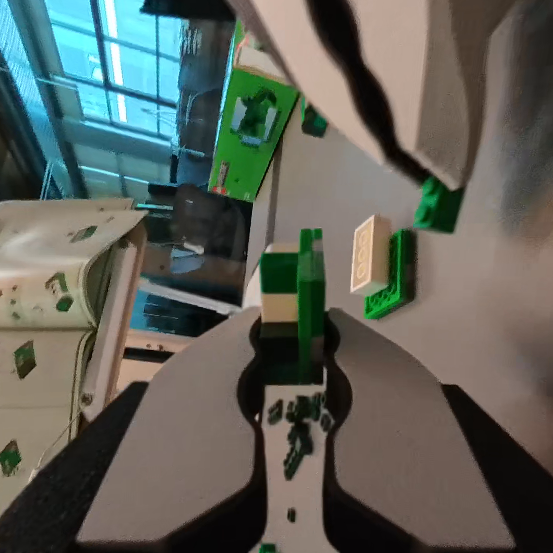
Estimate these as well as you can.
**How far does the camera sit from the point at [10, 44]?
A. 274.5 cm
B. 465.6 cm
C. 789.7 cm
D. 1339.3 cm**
B

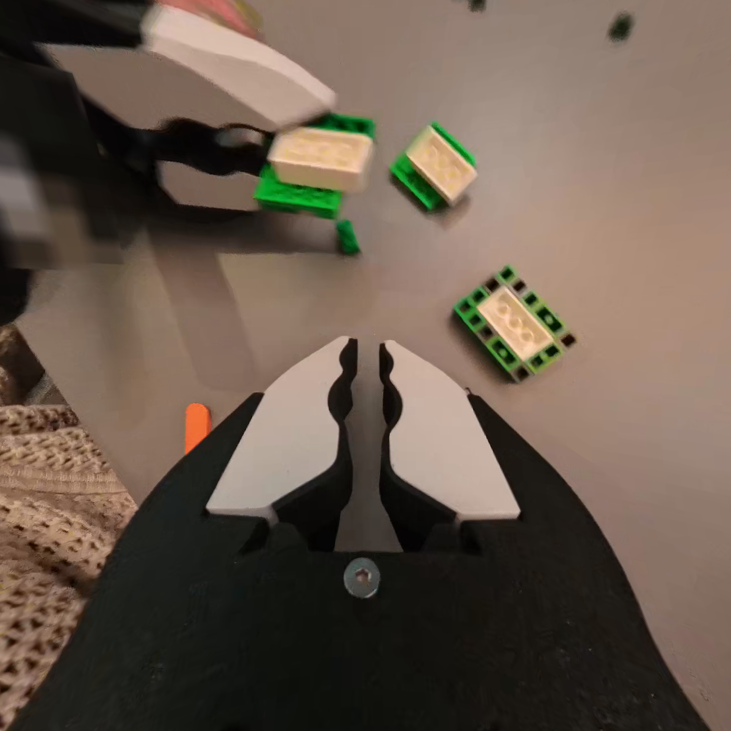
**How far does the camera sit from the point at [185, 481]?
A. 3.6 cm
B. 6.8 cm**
B

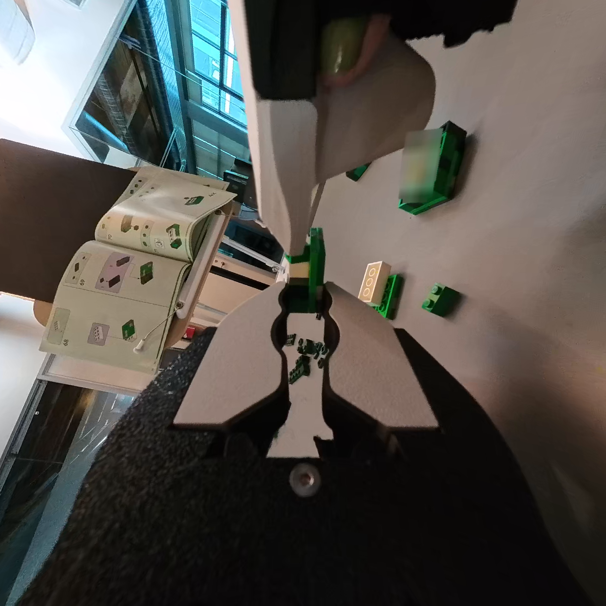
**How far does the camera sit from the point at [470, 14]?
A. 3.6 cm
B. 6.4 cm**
B

